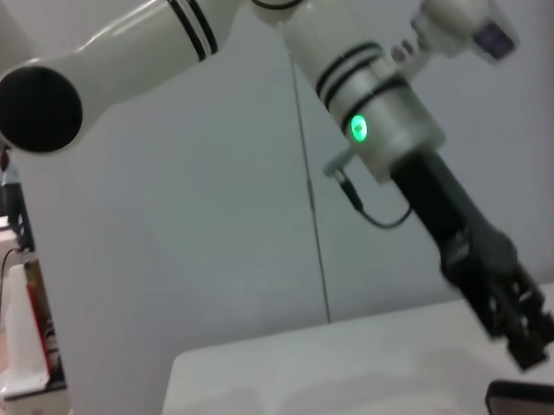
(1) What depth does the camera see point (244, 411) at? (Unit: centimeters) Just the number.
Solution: 58.5
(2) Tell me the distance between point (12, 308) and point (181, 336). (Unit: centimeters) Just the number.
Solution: 154.2
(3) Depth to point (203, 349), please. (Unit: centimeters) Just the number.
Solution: 76.7
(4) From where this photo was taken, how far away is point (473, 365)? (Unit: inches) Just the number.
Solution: 24.3
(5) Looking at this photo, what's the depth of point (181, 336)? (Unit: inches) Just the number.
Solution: 32.9
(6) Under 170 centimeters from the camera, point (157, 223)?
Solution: Yes.
